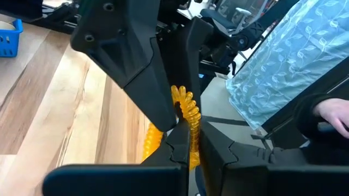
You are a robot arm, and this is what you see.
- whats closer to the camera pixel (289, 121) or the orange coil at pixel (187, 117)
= orange coil at pixel (187, 117)
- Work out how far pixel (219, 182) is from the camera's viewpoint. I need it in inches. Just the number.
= 2.4
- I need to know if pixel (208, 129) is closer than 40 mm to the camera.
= No.
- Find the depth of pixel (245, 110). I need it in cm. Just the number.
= 200.6
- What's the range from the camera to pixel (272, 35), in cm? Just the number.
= 184.9
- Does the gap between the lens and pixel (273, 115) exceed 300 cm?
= No.
